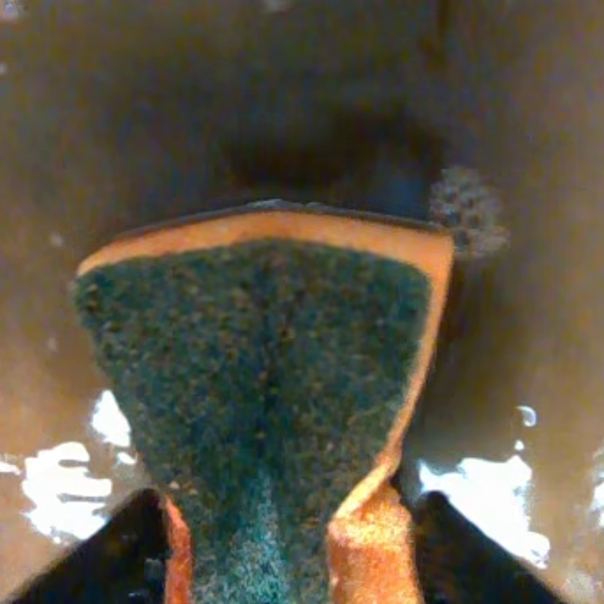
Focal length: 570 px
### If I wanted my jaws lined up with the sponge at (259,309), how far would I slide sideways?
0.3 cm left.

